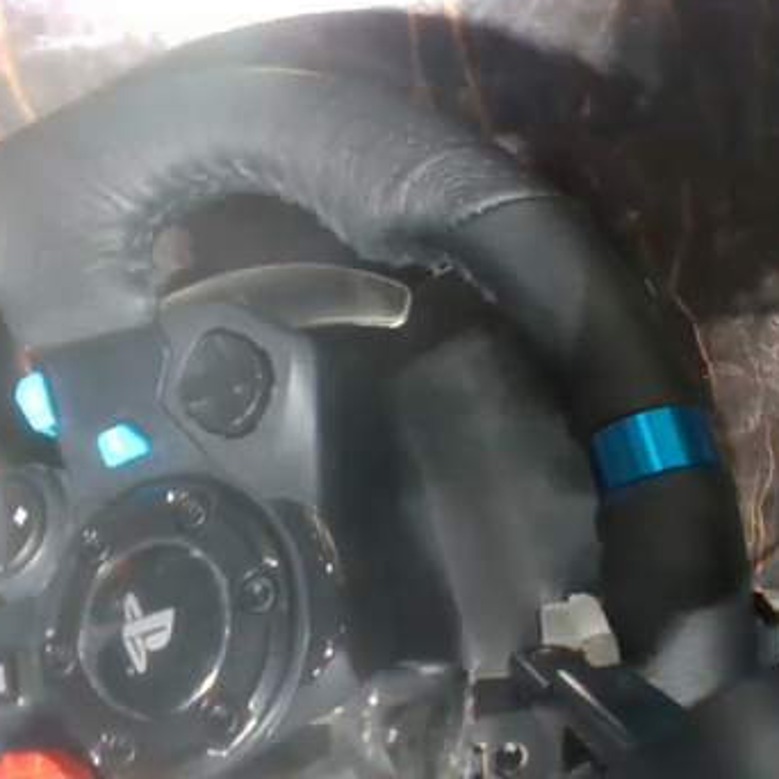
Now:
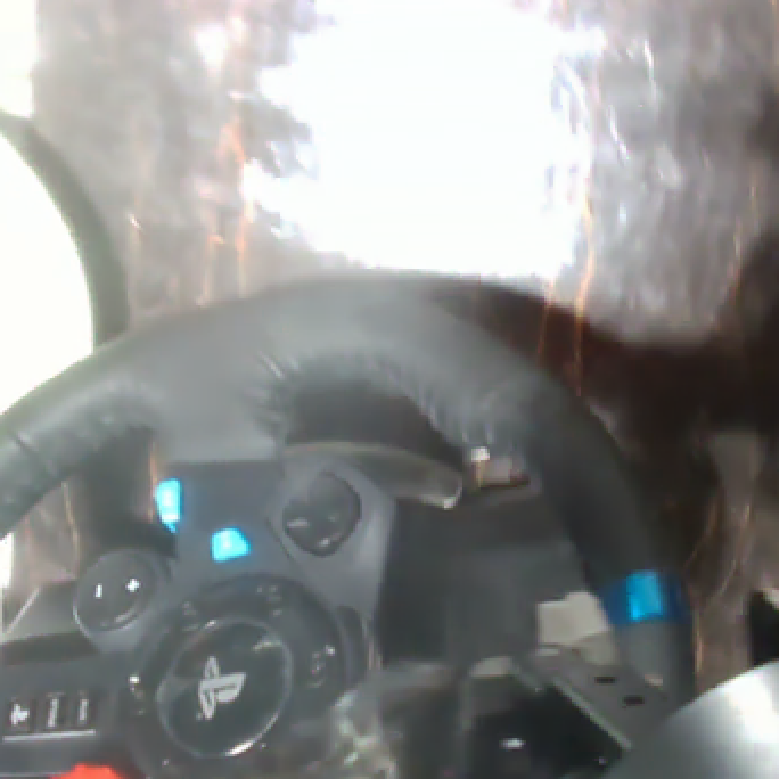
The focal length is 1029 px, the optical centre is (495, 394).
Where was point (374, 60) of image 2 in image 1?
out of view
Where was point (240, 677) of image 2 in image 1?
[168, 615]
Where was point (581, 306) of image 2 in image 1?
[453, 2]
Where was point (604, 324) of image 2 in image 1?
[489, 22]
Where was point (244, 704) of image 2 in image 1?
[181, 648]
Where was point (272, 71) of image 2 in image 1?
out of view
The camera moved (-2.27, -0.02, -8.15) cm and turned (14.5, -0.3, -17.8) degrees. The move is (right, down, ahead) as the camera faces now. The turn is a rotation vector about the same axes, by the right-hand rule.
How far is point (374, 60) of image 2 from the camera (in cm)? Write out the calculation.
Same point in image 1: out of view, so can't triangulate
Estimated depth ≈ 42.3 cm
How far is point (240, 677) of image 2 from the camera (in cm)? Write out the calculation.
Same point in image 1: (168, 615)
Lens distortion: small
With the camera's turn undone = (168, 615) rotated by (-14.5, 0.3, 17.8) degrees = (51, 780)
Shift in x = 51 - 240 = -189 px
Pixels from centre = 51 - 495 = -444 px
Depth = (focal length × move right - pixels from centre × move ahead) / shift = (1029 × (-2.27) - (-444) × (-8.15)) / (-189) = (-2335.83 - 3618.6) / (-189) = -5954.43 / (-189) = 31.5 cm
